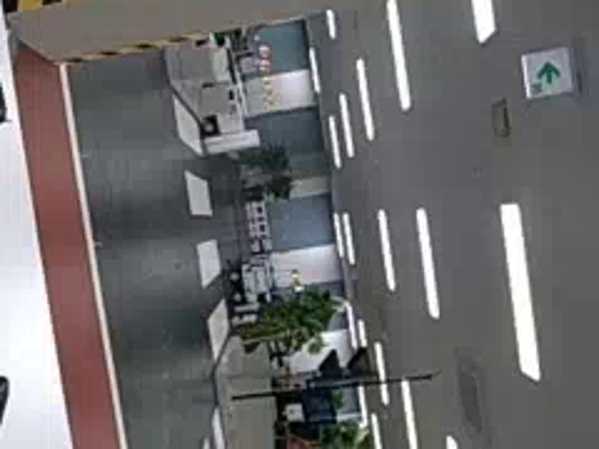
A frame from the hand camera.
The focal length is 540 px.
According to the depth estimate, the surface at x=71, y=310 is 8.6 ft from the camera.
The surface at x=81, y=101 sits 10.9 ft from the camera.
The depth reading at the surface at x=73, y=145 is 9.9 ft.
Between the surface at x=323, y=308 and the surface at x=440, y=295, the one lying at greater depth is the surface at x=323, y=308.
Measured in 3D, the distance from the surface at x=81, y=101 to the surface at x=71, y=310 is 4.7 ft.
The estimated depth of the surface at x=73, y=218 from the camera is 9.5 ft.
